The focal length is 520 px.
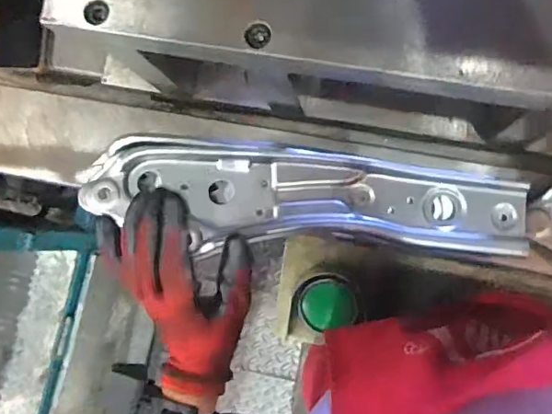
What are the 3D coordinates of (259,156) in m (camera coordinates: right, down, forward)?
(-0.016, -0.051, 0.537)

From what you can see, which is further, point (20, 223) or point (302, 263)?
point (20, 223)

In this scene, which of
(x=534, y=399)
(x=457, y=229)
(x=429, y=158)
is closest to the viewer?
(x=534, y=399)

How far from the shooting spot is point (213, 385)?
434 mm

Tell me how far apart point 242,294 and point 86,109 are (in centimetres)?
37.1

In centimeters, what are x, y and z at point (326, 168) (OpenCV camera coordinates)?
(5.2, -3.9, 53.1)

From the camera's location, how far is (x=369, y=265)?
1.975 ft

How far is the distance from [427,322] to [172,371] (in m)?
0.283

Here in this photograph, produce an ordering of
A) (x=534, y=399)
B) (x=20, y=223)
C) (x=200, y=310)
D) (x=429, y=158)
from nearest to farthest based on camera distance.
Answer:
(x=534, y=399)
(x=200, y=310)
(x=429, y=158)
(x=20, y=223)

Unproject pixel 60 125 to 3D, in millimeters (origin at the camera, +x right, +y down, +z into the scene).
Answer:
(-268, -102, 665)

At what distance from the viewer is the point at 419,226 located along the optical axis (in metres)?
0.515

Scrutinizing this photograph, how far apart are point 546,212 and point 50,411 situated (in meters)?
0.926

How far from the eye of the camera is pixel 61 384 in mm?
1007

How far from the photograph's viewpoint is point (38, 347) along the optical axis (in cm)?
100.7

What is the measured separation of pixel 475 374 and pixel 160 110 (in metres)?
0.505

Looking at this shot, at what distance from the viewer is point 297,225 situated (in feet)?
1.689

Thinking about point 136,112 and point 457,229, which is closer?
point 457,229

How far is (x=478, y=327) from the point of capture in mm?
333

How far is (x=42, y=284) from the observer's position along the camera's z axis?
1.022 m

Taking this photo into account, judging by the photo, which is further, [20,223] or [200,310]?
[20,223]

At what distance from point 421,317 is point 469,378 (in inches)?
12.28

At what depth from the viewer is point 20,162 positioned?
0.676 meters

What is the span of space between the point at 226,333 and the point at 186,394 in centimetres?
6.3
